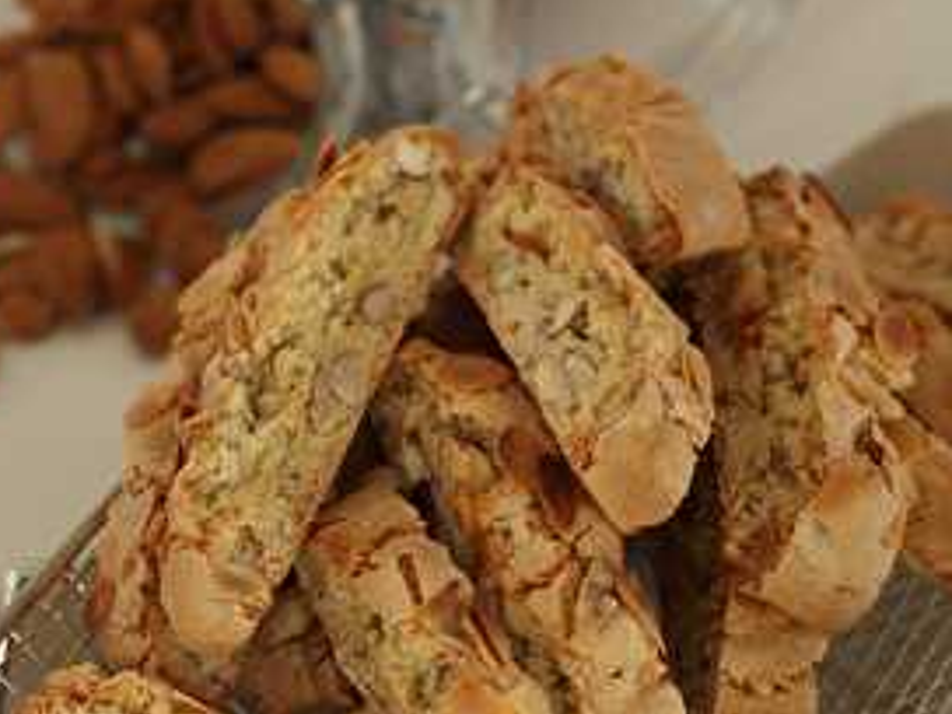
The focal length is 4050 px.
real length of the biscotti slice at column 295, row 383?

It's 0.09 meters long.

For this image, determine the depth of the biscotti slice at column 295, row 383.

0.63 meters from the camera.

